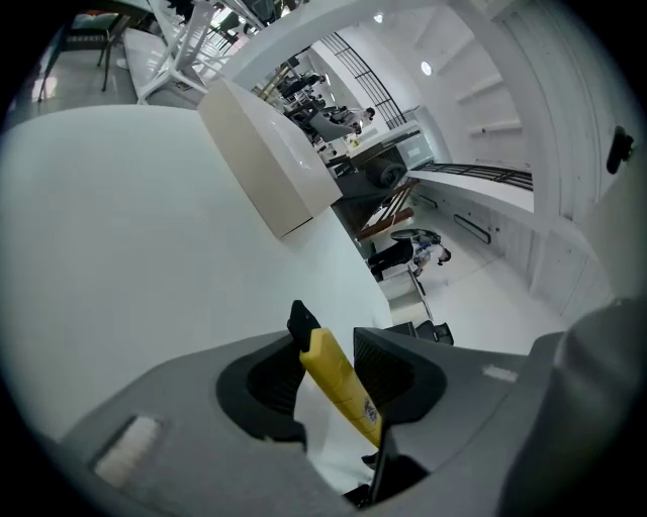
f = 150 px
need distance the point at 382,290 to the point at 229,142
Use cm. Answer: ~289.6 centimeters
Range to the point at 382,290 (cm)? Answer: ~266.7 centimeters
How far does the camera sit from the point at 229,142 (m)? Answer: ~0.132 meters
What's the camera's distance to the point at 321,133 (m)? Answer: ~1.039 meters
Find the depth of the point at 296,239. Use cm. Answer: ~22.3 centimeters
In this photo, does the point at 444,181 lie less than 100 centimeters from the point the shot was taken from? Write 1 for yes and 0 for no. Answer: 0
